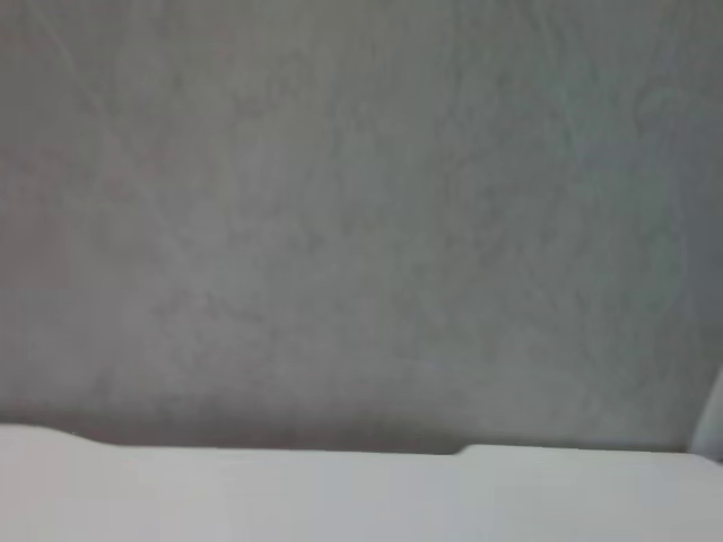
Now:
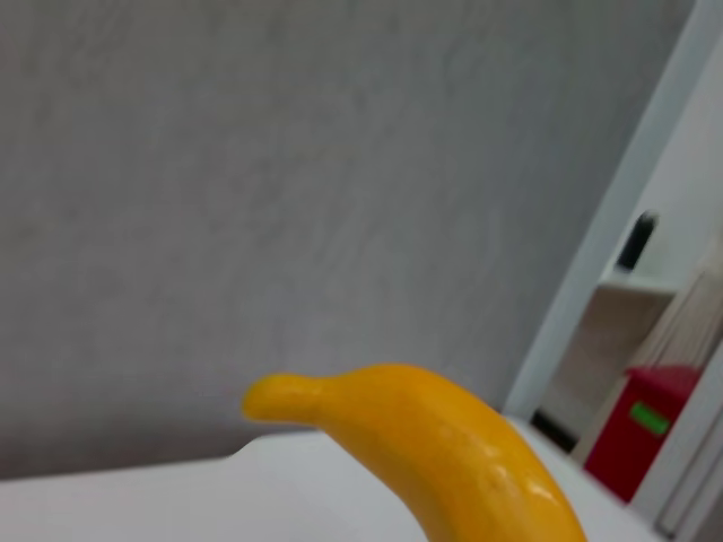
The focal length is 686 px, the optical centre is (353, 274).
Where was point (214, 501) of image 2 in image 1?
[455, 486]
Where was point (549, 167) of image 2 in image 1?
out of view
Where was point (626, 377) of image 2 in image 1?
out of view
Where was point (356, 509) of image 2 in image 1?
[581, 507]
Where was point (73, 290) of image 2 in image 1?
[342, 288]
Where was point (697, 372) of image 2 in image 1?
out of view
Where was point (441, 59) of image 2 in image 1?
[634, 95]
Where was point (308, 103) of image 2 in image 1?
[527, 132]
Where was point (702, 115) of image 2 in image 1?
out of view
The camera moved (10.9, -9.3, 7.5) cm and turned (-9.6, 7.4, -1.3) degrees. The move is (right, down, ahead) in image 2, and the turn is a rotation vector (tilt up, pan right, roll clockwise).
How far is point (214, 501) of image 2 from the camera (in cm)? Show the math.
Match in image 1: (455, 486)
Lens distortion: small
Corrected for the turn = (455, 486) rotated by (9.6, -7.4, 1.3) degrees = (360, 365)
Disparity in x = 360 - 214 = 146 px
Pixels from centre = 360 - 353 = 7 px
Depth = (focal length * move right - pixels from centre * move ahead) / disparity = (686 * 10.9 - 7 * 7.5) / 146 = (7477.4 - 52.5) / 146 = 7424.9 / 146 = 50.9 cm
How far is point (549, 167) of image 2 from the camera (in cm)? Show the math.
Match in image 1: out of view, so can't triangulate
Estimated depth: about 68.7 cm
